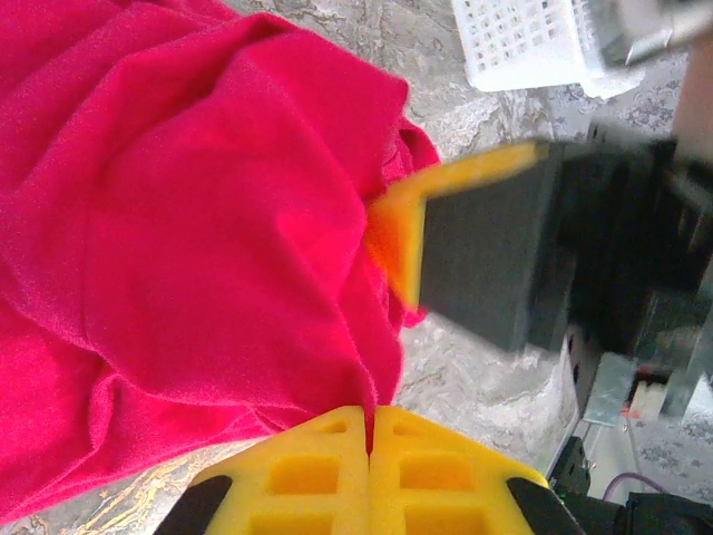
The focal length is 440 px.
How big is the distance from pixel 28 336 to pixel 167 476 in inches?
3.59

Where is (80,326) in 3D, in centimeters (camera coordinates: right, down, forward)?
(-7.8, 1.6, 11.9)

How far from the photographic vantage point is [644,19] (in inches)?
4.14

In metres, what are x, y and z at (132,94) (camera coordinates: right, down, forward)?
(-0.070, -0.053, 0.132)

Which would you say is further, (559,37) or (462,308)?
(559,37)

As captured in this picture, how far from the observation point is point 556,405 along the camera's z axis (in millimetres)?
489

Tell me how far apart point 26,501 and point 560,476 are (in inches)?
19.32

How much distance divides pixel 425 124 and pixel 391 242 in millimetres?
241

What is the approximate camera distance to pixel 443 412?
33.3 cm

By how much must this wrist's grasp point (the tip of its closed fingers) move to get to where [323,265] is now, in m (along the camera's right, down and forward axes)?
(-0.013, -0.036, 0.042)

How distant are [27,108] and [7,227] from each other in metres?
0.038

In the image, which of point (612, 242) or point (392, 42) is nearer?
point (612, 242)

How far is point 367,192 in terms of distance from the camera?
140 mm

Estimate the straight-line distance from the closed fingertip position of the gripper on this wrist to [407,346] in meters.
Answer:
0.219

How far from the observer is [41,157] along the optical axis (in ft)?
0.393

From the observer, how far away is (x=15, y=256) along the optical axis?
0.115 metres

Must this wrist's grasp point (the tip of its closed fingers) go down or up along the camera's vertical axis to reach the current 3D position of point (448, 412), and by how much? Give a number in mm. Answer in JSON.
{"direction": "down", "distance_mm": 77}

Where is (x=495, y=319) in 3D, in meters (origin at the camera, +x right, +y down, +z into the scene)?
(0.040, 0.015, 0.130)

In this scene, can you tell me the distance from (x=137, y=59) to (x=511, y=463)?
146 mm

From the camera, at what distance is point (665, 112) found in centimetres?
52.0

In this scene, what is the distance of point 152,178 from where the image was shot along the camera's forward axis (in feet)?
0.403

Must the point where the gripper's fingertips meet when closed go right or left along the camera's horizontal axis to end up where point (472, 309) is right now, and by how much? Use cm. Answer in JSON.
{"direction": "right", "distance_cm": 3.2}

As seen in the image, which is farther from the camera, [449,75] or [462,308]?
[449,75]

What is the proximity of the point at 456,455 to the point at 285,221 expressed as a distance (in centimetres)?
8.2

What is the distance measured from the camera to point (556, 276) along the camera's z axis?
0.126m

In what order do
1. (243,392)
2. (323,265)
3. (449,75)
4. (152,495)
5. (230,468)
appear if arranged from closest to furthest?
(230,468)
(243,392)
(323,265)
(152,495)
(449,75)

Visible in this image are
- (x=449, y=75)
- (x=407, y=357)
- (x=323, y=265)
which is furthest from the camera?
(x=449, y=75)
